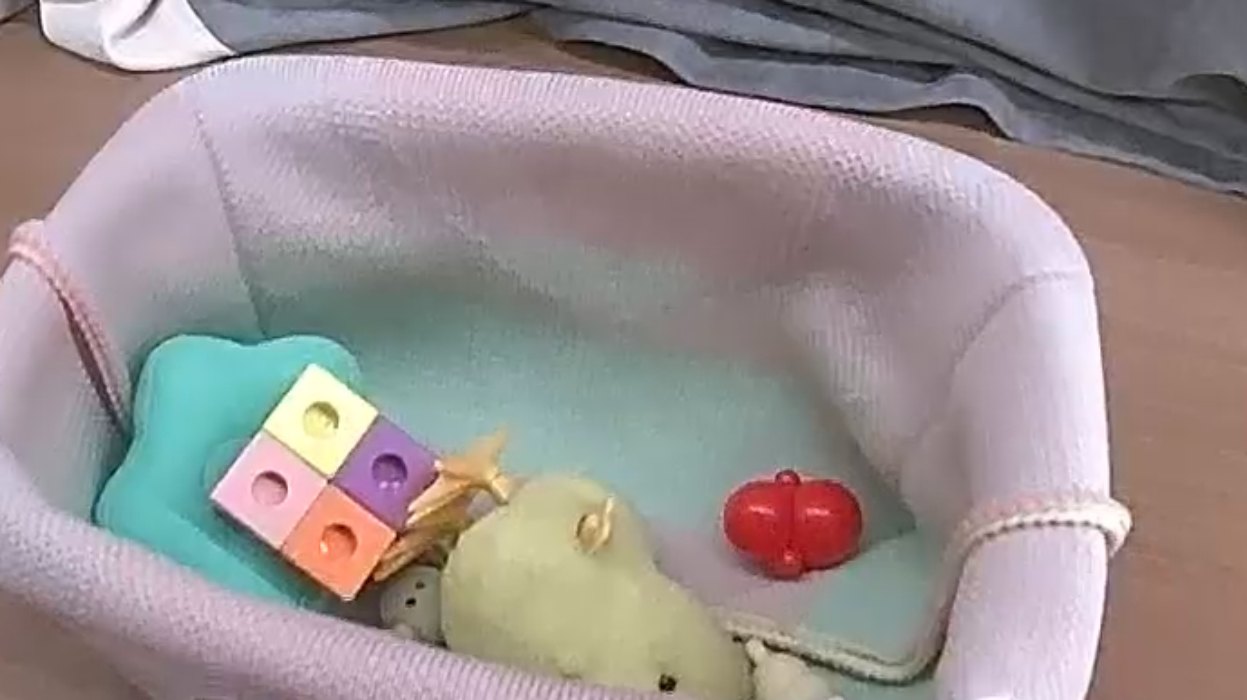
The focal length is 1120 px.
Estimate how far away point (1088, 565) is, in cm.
17.7
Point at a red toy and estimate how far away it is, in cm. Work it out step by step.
Position in the image: (793, 525)
Endpoints: (727, 541), (862, 507)
Span in pixels = sqrt((862 - 727)^2 + (541 - 507)^2) = 139 px
Physical span ≈ 3.3 cm
Depth = focal length * physical span / span in pixels = 1120 * 3.3 / 139 = 26.6 cm
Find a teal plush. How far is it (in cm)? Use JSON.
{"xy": [176, 447], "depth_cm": 24.2}
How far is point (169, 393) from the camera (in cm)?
24.5
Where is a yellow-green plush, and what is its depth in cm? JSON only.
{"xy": [572, 594], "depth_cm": 22.3}
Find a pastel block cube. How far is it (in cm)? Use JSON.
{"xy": [299, 487], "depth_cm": 23.8}
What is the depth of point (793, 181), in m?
0.236
